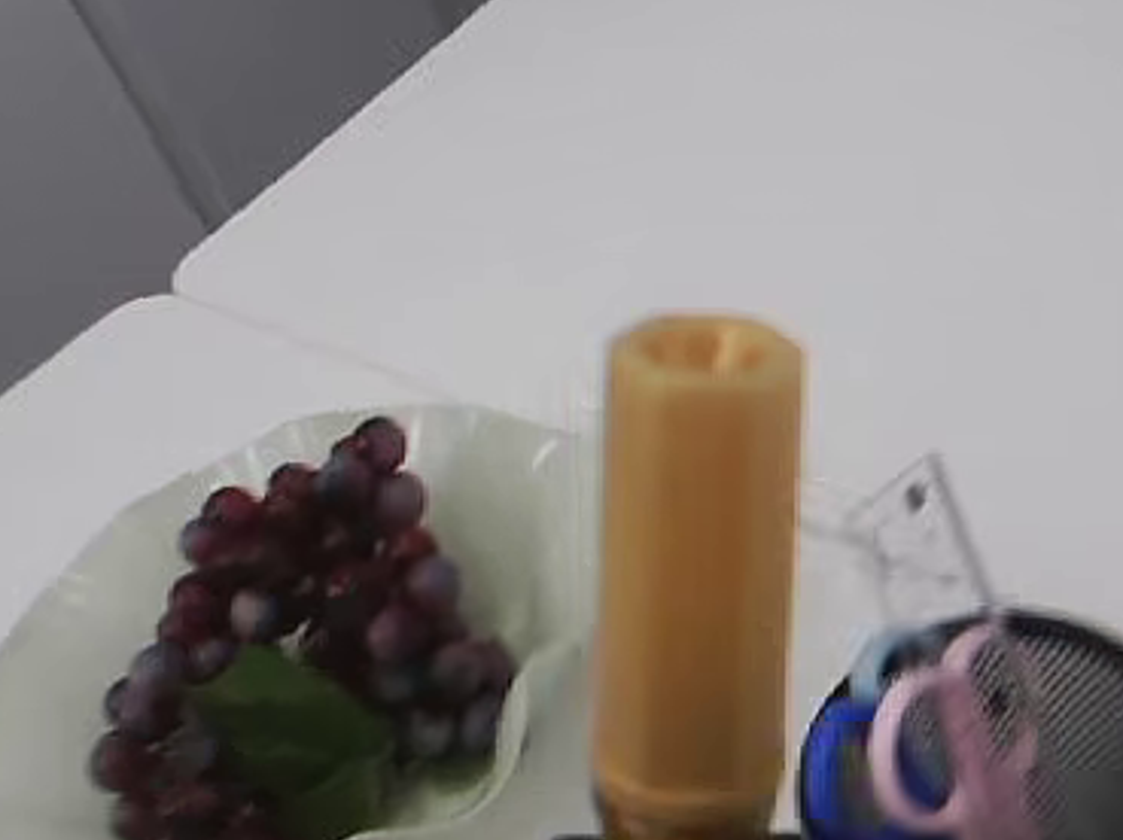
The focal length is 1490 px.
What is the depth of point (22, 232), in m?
1.14
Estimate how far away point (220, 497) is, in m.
0.48
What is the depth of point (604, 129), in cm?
75.5
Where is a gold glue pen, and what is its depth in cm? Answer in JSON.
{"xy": [701, 397], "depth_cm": 8.8}
